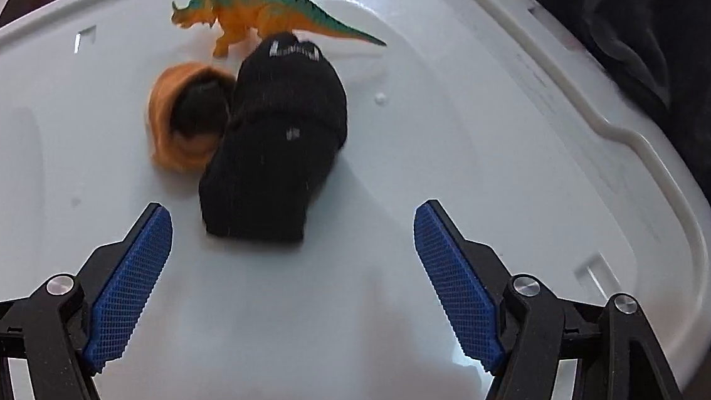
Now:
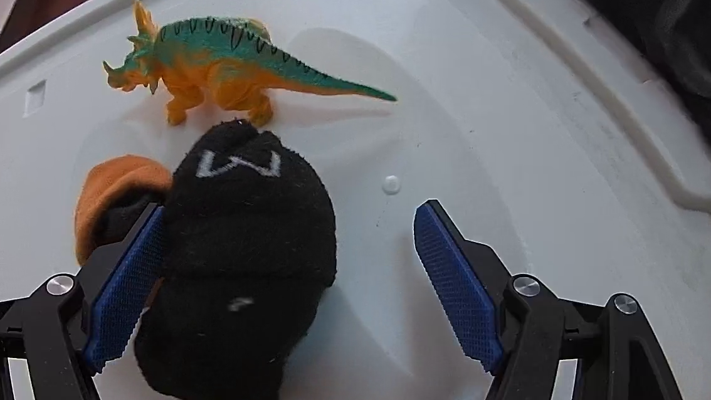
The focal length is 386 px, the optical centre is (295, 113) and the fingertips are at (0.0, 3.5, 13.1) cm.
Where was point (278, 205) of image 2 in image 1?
[319, 75]
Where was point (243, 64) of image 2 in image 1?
[285, 7]
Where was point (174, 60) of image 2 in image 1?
[233, 2]
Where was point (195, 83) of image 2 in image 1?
[246, 21]
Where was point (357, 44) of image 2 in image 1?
[359, 10]
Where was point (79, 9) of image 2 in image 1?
out of view
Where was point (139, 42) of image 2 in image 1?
out of view
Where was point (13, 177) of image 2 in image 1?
[64, 99]
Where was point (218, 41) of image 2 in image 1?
out of view
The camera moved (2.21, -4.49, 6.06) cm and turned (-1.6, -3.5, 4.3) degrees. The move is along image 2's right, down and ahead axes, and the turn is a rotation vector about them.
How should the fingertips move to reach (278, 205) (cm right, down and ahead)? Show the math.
Match in image 1: (319, 75)
Lens distortion: small
With the camera's turn undone = (319, 75) rotated by (1.6, 3.5, -4.3) degrees = (340, 61)
Parallax in y = 61 - 205 = -144 px
Pixels from centre = 61 - 113 = -52 px
Depth = (focal length * move down - pixels from centre * move ahead) / parallax = (386 * (-4.49) - (-52) * 6.06) / (-144) = (-1733.14 - (-315.12)) / (-144) = -1418.02 / (-144) = 9.8 cm
Right of the camera = (x - centre x) * depth / focal length = (278 - 295) * 9.8 / 386 = -0.4 cm
Down from the camera = (y - centre y) * depth / focal length = (205 - 113) * 9.8 / 386 = 2.3 cm
From the fingertips = (right, down, depth) - fingertips = (-0.4, 2.3, 9.8) - (0.0, 3.5, 13.1) = (-0.4, -1.2, -3.3) cm
Would closing now pinch that exact spot? no
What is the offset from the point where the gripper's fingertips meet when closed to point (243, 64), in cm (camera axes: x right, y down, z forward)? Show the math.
Match in image 1: (285, 7)
Lens distortion: small
With the camera's turn undone = (285, 7) rotated by (1.6, 3.5, -4.3) degrees = (300, -4)
Parallax in y = -4 - 64 = -68 px
Pixels from centre = -4 - 113 = -117 px
Depth = (focal length * move down - pixels from centre * move ahead) / parallax = (386 * (-4.49) - (-117) * 6.06) / (-68) = (-1733.14 - (-709.02)) / (-68) = -1024.12 / (-68) = 15.1 cm
Right of the camera = (x - centre x) * depth / focal length = (243 - 295) * 15.1 / 386 = -2.0 cm
Down from the camera = (y - centre y) * depth / focal length = (64 - 113) * 15.1 / 386 = -1.9 cm
From the fingertips = (right, down, depth) - fingertips = (-2.0, -1.9, 15.1) - (0.0, 3.5, 13.1) = (-2.0, -5.4, 2.0) cm
Would closing now pinch that exact spot? no
